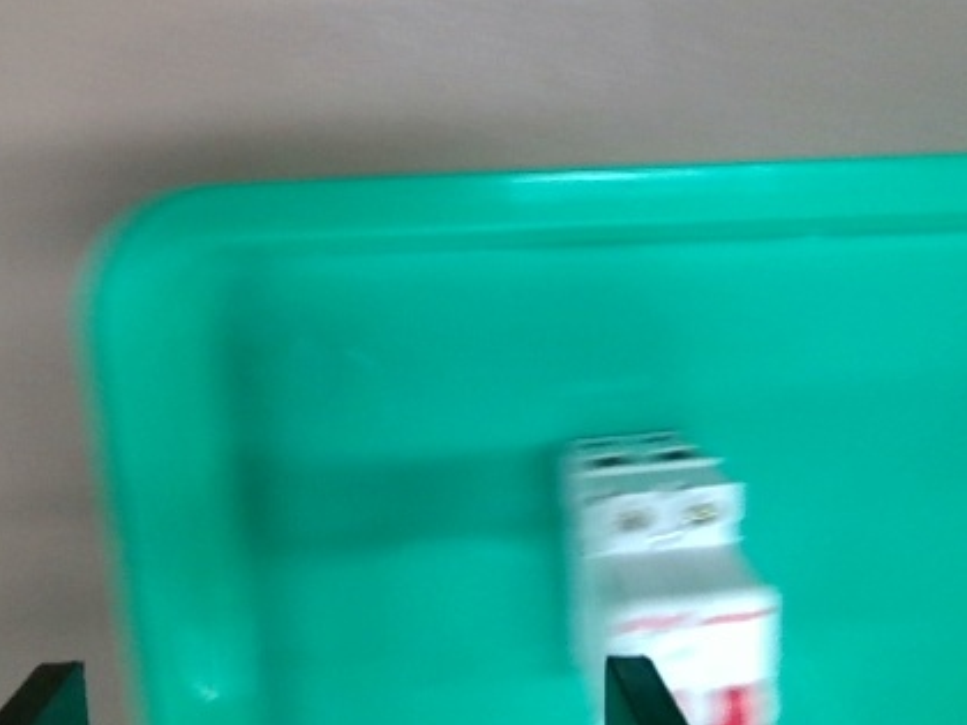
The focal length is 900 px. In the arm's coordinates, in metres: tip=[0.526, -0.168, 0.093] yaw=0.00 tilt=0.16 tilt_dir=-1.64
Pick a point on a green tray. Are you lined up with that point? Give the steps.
Green tray: at (351, 488)
Where the gripper would land: (367, 463)
Gap right in the picture ≈ -0.004 m
Gap up in the picture ≈ -0.008 m
Picture right, in the arm's axes = (cos(yaw), sin(yaw)) = (cos(0.00), sin(0.00)) = (1.000, 0.000)
Picture up, in the arm's axes = (-sin(yaw), cos(yaw)) = (0.000, 1.000)
Move = gap right * picture right + gap up * picture up = -0.004 * (1.000, 0.000) + (-0.008) * (0.000, 1.000) = (-0.004, -0.008) m
New position = tip + move = (0.526, -0.168) + (-0.004, -0.008) = (0.522, -0.176) m
Distance to move = sqrt((-0.004)^2 + (-0.008)^2) = 0.009 m
Lined up (within 0.02 m)? 0.009 < 0.02, so yes
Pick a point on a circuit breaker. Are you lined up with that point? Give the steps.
Circuit breaker: at (668, 601)
Where the gripper would land: (367, 463)
Gap right in the picture ≈ 0.071 m
Gap up in the picture ≈ -0.010 m
Picture right, in the arm's axes = (cos(yaw), sin(yaw)) = (cos(0.00), sin(0.00)) = (1.000, 0.000)
Picture up, in the arm's axes = (-sin(yaw), cos(yaw)) = (0.000, 1.000)
Move = gap right * picture right + gap up * picture up = 0.071 * (1.000, 0.000) + (-0.010) * (0.000, 1.000) = (0.071, -0.010) m
New position = tip + move = (0.526, -0.168) + (0.071, -0.010) = (0.597, -0.178) m
Distance to move = sqrt(0.071^2 + (-0.010)^2) = 0.072 m
Lined up (within 0.02 m)? 0.072 >= 0.02, so no
